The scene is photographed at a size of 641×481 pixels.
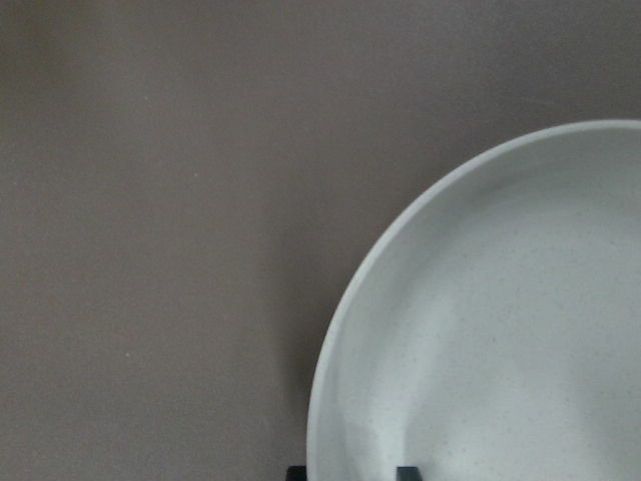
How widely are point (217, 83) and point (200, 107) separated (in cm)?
1.1

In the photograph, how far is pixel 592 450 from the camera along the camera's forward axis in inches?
6.44

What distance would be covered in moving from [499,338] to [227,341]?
95 mm

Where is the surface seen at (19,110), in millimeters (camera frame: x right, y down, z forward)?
(-106, -46, 163)

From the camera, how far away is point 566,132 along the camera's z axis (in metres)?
0.150

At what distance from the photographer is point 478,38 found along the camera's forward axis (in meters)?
0.176

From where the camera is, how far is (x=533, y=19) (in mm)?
177

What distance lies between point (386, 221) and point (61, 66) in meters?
0.128

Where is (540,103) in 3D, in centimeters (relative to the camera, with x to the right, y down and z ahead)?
(8.3, -5.3, 17.6)

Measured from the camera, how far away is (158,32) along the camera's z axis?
0.550 feet

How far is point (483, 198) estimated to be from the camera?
6.26 inches

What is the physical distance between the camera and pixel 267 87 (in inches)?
6.66

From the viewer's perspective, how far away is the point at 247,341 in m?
0.164

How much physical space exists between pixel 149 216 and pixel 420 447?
123mm

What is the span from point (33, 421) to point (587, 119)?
22.7cm

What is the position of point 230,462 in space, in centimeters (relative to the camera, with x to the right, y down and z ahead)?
(-3.1, 7.6, 16.1)

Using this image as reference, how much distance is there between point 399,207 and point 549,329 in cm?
6.8

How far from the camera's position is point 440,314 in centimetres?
16.3
